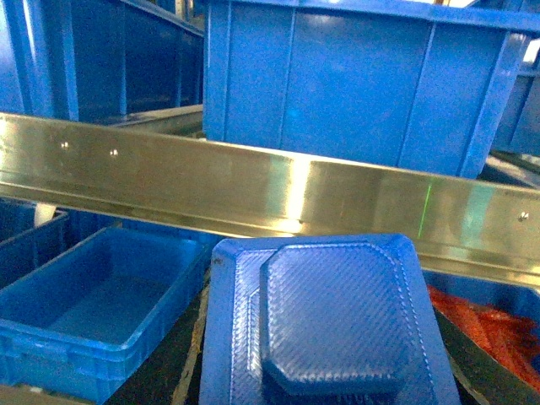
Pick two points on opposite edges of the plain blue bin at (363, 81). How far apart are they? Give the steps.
Real span: about 31.1 cm
Endpoints: (205, 65), (508, 96)
Span in pixels = sqrt((508 - 205)^2 + (96 - 65)^2) = 305 px
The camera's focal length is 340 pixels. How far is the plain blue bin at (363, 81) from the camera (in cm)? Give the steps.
Depth = focal length * real span / span in pixels = 340 * 31.1 / 305 = 34.7 cm
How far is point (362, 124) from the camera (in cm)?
36.3
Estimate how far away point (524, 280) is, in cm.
35.2
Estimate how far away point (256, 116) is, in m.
0.38
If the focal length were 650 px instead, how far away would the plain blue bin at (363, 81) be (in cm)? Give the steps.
Depth = focal length * real span / span in pixels = 650 * 31.1 / 305 = 66.3 cm
